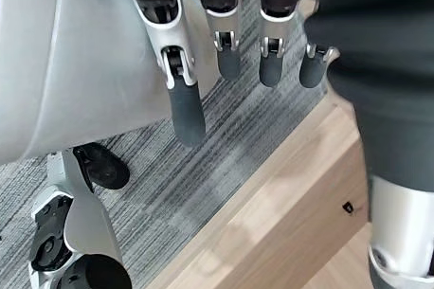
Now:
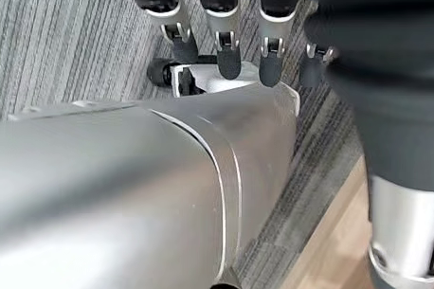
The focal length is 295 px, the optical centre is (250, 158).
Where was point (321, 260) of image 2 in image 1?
[213, 246]
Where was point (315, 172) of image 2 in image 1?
[230, 155]
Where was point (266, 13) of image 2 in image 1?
on the gripper
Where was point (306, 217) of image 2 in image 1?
[209, 200]
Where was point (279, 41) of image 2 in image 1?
on the gripper
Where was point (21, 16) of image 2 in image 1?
out of view
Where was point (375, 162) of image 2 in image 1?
on the gripper
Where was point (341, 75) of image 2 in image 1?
on the gripper
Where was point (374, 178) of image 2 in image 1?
on the gripper
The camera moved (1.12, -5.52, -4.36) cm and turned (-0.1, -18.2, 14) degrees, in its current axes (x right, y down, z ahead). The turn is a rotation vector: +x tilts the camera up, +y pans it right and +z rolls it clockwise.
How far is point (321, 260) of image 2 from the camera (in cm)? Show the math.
Same point in image 1: (213, 246)
Lens distortion: small
With the camera's turn undone = (213, 246) rotated by (0.1, 18.2, -14) degrees = (330, 242)
Shift in y = 242 - 260 = -18 px
Pixels from centre = 242 - 158 = 84 px
Depth = (focal length * move down - pixels from centre * move ahead) / shift = (295 * (-5.52) - 84 * (-4.36)) / (-18) = (-1628.4 - (-366.24)) / (-18) = -1262.16 / (-18) = 70.1 cm
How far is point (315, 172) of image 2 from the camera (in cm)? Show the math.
Same point in image 1: (230, 155)
Lens distortion: small
With the camera's turn undone = (230, 155) rotated by (0.1, 18.2, -14) degrees = (324, 148)
Shift in y = 148 - 172 = -24 px
Pixels from centre = 148 - 158 = -10 px
Depth = (focal length * move down - pixels from centre * move ahead) / shift = (295 * (-5.52) - (-10) * (-4.36)) / (-24) = (-1628.4 - 43.6) / (-24) = -1672 / (-24) = 69.7 cm
